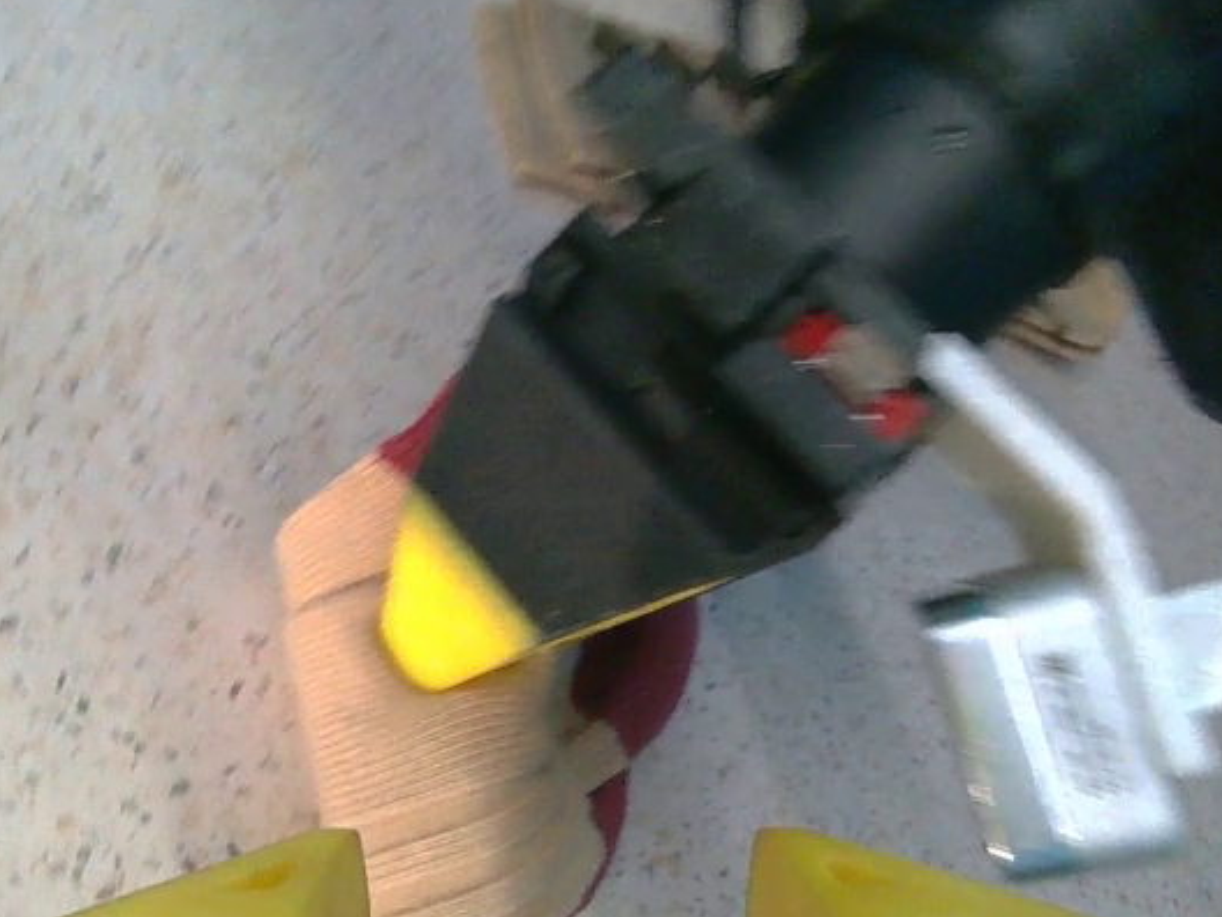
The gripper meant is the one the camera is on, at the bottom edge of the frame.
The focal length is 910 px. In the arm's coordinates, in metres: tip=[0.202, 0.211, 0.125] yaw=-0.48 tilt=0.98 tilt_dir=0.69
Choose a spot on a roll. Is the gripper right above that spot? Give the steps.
Roll: at (438, 832)
Going straight down, the gripper lands at: (272, 902)
Gap right in the image ≈ 0.015 m
Gap up in the image ≈ 0.010 m
Image right, in the arm's axes = (cos(yaw), sin(yaw)) = (cos(-0.48), sin(-0.48)) = (0.887, -0.462)
Image up, in the arm's axes = (-sin(yaw), cos(yaw)) = (0.462, 0.887)
Move = gap right * image right + gap up * image up = 0.015 * (0.887, -0.462) + 0.010 * (0.462, 0.887) = (0.018, 0.002) m
Goal = tip + move = (0.202, 0.211) + (0.018, 0.002) = (0.220, 0.213) m
Distance to move = sqrt(0.018^2 + 0.002^2) = 0.018 m
Lined up (within 0.02 m)? 0.018 < 0.02, so yes
